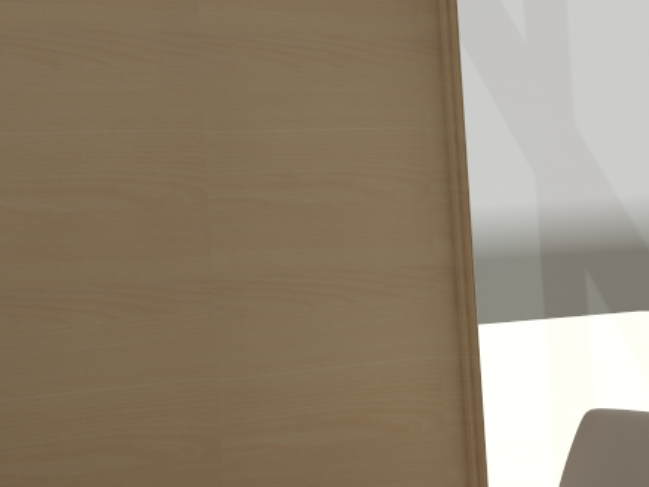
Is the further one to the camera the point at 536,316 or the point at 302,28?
the point at 302,28

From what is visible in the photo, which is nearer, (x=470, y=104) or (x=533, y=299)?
(x=533, y=299)

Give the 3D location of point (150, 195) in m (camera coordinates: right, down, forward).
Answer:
(-0.69, -0.19, 5.28)

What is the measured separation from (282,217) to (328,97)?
555 mm

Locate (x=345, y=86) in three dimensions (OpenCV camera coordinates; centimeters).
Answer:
(9, -67, 561)

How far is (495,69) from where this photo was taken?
540 centimetres

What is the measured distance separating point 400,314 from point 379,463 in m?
0.64

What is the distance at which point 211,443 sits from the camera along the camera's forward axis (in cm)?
533

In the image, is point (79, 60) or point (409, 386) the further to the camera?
point (409, 386)

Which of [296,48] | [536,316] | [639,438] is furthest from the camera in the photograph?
[296,48]

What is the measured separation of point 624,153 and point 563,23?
63cm

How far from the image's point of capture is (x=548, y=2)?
4983 millimetres

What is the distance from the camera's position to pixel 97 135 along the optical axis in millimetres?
5218

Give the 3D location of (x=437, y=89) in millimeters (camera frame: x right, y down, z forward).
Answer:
(498, -678, 5767)

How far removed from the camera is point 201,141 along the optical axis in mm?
5367

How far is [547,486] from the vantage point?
17.0ft

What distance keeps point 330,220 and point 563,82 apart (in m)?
1.20

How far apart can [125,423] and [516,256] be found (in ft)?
5.50

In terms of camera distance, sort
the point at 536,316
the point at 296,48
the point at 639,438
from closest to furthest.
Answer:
the point at 639,438
the point at 536,316
the point at 296,48

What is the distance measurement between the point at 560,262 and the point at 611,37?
90cm

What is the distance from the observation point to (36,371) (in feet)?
16.7

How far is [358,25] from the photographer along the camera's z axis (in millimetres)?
5644

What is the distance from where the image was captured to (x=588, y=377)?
4.85 m
